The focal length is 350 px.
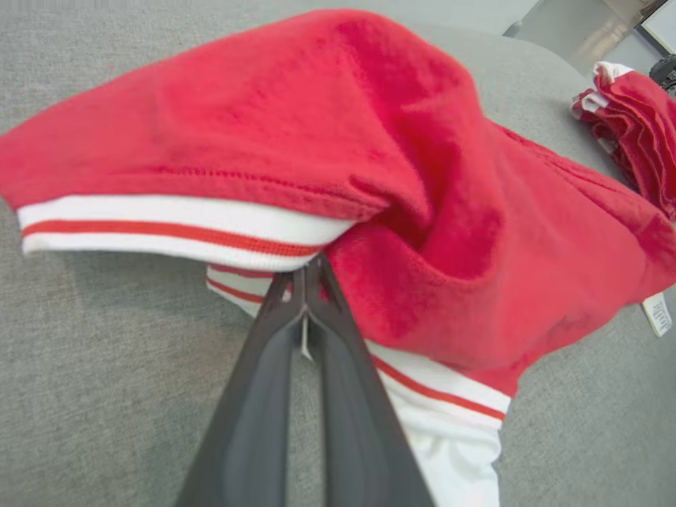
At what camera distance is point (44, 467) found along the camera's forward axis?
0.093m

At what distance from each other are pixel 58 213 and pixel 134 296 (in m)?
0.046

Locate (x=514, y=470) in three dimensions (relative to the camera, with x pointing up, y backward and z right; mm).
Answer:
(-103, -173, 83)

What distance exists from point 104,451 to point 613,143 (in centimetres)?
48.3

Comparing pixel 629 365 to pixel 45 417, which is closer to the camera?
pixel 45 417

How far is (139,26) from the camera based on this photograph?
7.42 inches

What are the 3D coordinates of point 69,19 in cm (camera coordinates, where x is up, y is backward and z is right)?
(13.5, -16.9, -15.3)

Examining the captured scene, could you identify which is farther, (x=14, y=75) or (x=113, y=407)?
(x=14, y=75)

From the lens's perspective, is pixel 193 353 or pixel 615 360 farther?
pixel 615 360

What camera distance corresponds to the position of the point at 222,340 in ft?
0.431

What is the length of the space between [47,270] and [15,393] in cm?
4.2

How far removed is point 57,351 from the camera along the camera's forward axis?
0.345 feet

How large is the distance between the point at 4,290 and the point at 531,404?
24.3 cm

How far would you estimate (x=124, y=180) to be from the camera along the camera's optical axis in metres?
0.087

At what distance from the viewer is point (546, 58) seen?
488 mm

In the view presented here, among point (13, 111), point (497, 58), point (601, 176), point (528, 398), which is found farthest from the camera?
point (497, 58)

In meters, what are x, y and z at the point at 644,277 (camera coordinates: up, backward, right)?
(-0.019, -0.287, 0.236)

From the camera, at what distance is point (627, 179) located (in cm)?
37.2

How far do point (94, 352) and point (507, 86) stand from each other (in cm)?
41.6

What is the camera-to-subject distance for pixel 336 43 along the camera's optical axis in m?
0.113

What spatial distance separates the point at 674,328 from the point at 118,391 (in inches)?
15.67

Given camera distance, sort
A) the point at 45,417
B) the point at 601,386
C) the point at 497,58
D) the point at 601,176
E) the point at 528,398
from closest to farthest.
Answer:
the point at 45,417 → the point at 528,398 → the point at 601,386 → the point at 601,176 → the point at 497,58

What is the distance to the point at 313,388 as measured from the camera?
138mm
